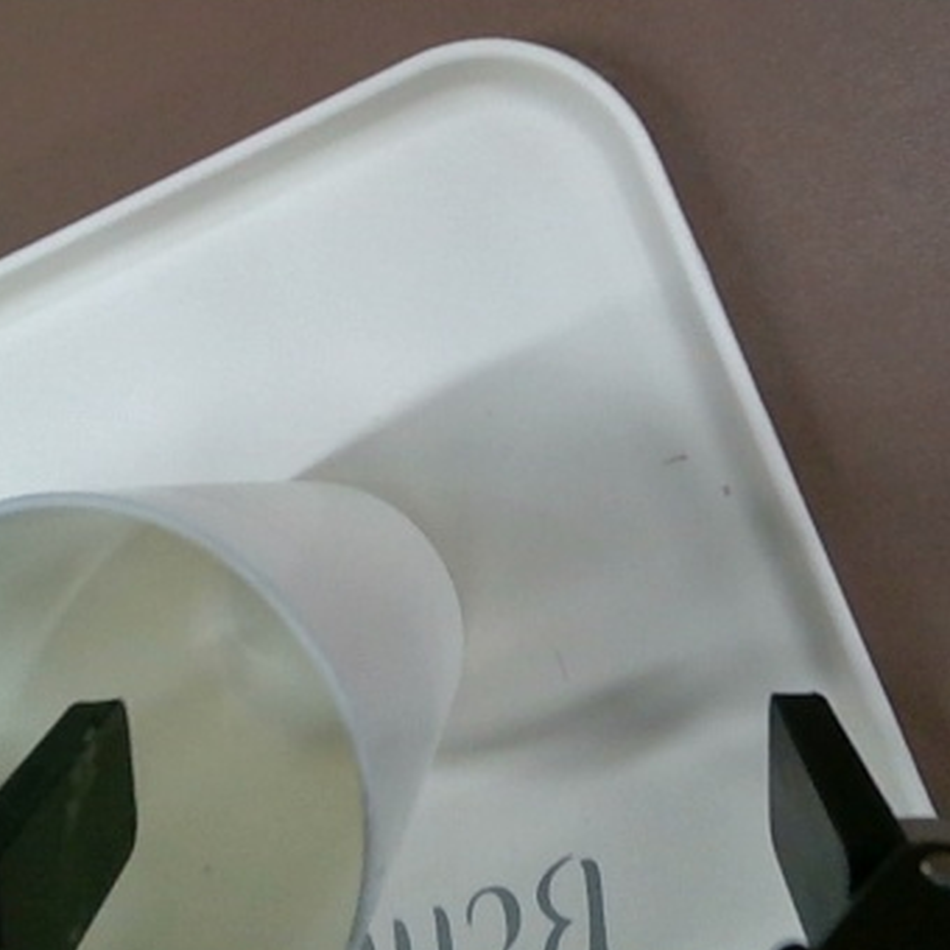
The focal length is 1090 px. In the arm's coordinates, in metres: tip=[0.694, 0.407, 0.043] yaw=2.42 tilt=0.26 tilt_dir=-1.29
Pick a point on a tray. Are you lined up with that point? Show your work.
Tray: pixel (431, 294)
Spot straight below the gripper: (449, 713)
Gap right in the picture ≈ -0.014 m
Gap up in the picture ≈ 0.065 m
Picture right, in the arm's axes = (cos(yaw), sin(yaw)) = (cos(2.42), sin(2.42)) = (-0.751, 0.661)
Picture up, in the arm's axes = (-sin(yaw), cos(yaw)) = (-0.661, -0.751)
Move = gap right · picture right + gap up · picture up = -0.014 · (-0.751, 0.661) + 0.065 · (-0.661, -0.751) = (-0.032, -0.058) m
New position = tip + move = (0.694, 0.407) + (-0.032, -0.058) = (0.662, 0.349) m
Distance to move = √((-0.032)² + (-0.058)²) = 0.066 m
Lined up (within 0.02 m)? 0.066 ≥ 0.02, so no
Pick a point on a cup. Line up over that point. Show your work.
Cup: pixel (286, 831)
Spot straight below the gripper: (449, 713)
Gap right in the picture ≈ -0.034 m
Gap up in the picture ≈ -0.028 m
Picture right, in the arm's axes = (cos(yaw), sin(yaw)) = (cos(2.42), sin(2.42)) = (-0.751, 0.661)
Picture up, in the arm's axes = (-sin(yaw), cos(yaw)) = (-0.661, -0.751)
Move = gap right · picture right + gap up · picture up = -0.034 · (-0.751, 0.661) + (-0.028) · (-0.661, -0.751) = (0.044, -0.001) m
New position = tip + move = (0.694, 0.407) + (0.044, -0.001) = (0.738, 0.406) m
Distance to move = √(0.044² + (-0.001)²) = 0.044 m
Already lined up (within 0.02 m)? 0.044 ≥ 0.02, so no
